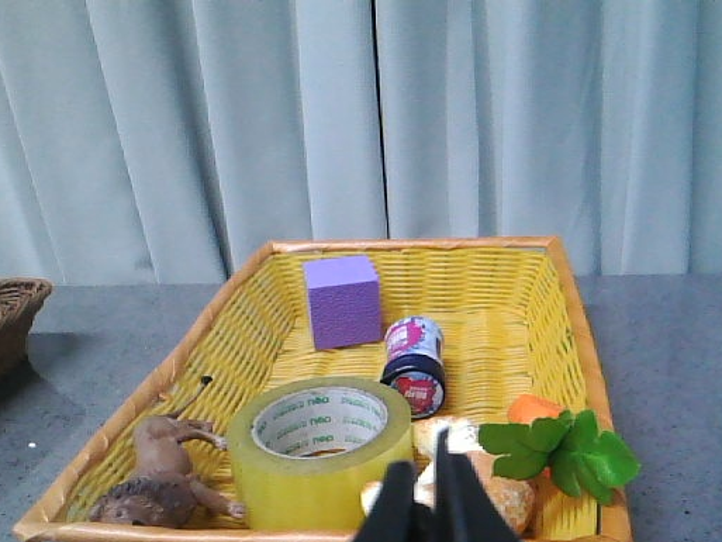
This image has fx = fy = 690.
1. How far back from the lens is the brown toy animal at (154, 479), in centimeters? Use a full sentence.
The depth of the brown toy animal at (154, 479) is 37.8cm.
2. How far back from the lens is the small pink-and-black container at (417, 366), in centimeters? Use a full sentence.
The depth of the small pink-and-black container at (417, 366) is 49.1cm.
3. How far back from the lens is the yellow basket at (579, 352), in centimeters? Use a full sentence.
The depth of the yellow basket at (579, 352) is 45.6cm.
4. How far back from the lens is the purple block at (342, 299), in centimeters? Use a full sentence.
The depth of the purple block at (342, 299) is 58.2cm.
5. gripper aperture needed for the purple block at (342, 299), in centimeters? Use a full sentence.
The purple block at (342, 299) measures 5.9cm across.
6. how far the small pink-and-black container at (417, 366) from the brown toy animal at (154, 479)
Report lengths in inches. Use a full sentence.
The distance of the small pink-and-black container at (417, 366) from the brown toy animal at (154, 479) is about 7.5in.
